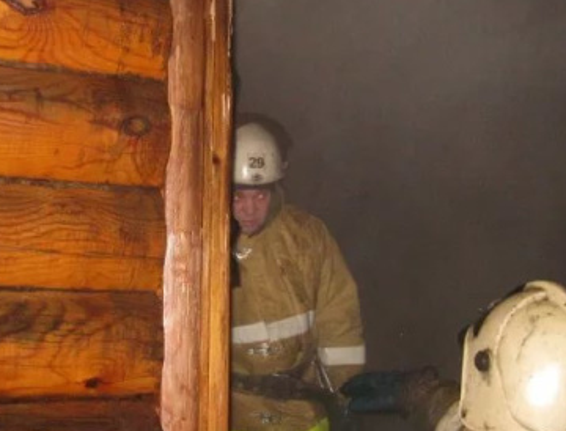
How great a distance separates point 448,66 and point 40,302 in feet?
20.2

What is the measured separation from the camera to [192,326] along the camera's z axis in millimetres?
2734

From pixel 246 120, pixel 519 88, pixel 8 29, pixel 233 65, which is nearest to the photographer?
pixel 8 29

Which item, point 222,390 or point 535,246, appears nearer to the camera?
point 222,390

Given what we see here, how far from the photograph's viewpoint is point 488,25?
25.0ft

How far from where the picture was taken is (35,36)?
247 cm

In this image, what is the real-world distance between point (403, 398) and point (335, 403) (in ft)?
4.10

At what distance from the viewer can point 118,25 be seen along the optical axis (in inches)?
102

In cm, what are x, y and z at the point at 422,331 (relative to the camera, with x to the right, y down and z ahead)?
(143, 117, 873)

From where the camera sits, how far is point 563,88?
7392mm

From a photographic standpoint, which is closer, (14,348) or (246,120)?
(14,348)

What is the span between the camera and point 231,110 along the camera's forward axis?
2.82 metres

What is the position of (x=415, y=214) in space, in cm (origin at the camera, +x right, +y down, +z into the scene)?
(139, -3, 870)

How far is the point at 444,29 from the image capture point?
7810 millimetres

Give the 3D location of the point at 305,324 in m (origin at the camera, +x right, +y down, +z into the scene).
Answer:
(0.13, 0.66, 5.05)

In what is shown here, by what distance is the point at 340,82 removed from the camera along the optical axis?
855 centimetres

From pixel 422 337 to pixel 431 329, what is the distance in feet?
0.47

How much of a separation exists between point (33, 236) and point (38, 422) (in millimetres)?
591

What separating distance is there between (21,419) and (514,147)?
6326mm

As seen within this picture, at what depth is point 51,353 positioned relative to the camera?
256 cm

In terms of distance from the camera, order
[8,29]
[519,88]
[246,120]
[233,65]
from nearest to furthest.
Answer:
[8,29], [233,65], [246,120], [519,88]

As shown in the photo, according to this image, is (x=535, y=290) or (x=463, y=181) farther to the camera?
(x=463, y=181)

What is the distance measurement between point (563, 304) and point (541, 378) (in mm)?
248
